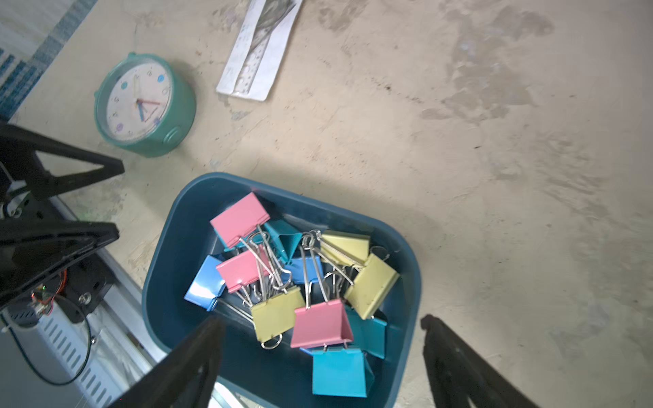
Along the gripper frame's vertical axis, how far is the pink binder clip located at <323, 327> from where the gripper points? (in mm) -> The gripper's vertical error to the pink binder clip located at <323, 327>, expressed in its own frame, is 96 millimetres down.
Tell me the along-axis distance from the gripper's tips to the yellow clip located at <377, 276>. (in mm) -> 107 millimetres ahead.
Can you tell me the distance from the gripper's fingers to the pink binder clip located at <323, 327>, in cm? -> Estimated at 12.0 centimetres.
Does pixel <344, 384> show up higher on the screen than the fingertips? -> No.
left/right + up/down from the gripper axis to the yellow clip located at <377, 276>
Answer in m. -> Aligning the claw with the yellow clip located at <377, 276> in the gripper frame takes 0.052 metres right and 0.072 metres down.
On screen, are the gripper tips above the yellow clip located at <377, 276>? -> No.
